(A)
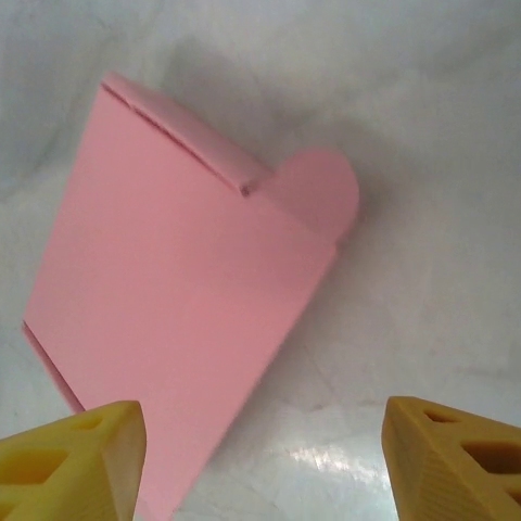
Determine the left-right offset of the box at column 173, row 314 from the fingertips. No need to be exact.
36 mm left, approximately.
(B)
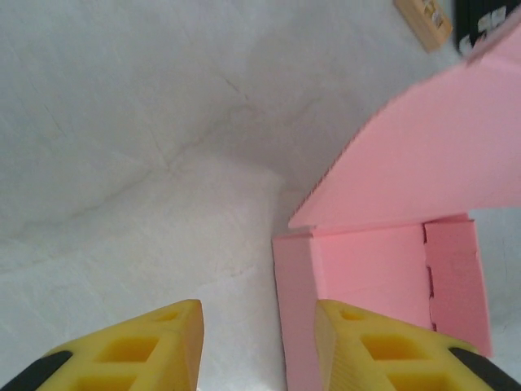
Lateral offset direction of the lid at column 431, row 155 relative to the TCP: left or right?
Pretty sure it's right.
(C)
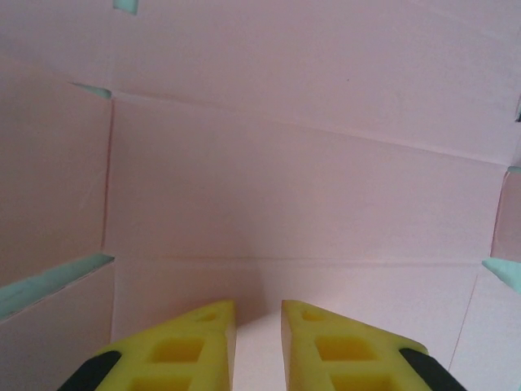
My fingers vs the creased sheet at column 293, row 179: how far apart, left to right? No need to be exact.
Close to 10 mm right.
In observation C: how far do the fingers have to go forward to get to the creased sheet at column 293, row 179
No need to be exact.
Around 19 mm forward.
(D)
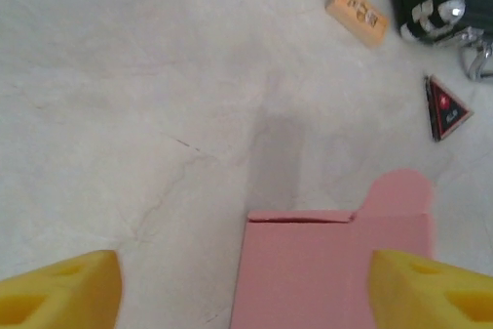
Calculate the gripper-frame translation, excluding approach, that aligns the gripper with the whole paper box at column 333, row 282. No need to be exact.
42 mm right and 70 mm down should do it.
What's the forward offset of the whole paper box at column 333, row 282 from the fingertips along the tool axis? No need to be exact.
59 mm forward.
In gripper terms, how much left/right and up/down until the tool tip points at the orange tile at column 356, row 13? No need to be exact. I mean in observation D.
Approximately 105 mm right and 12 mm up.
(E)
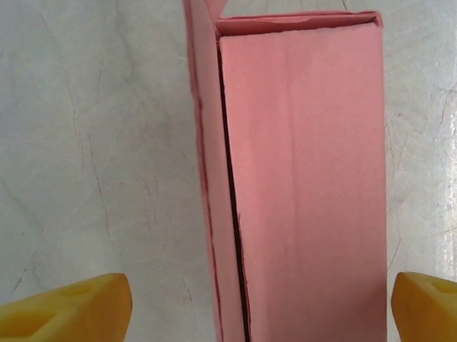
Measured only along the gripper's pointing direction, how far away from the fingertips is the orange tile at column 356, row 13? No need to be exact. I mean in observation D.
It's 290 mm.
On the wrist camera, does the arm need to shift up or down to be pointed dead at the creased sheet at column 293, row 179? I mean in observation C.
Up, in the camera frame.
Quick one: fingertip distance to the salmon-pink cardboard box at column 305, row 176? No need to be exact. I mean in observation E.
I estimate 37 mm.
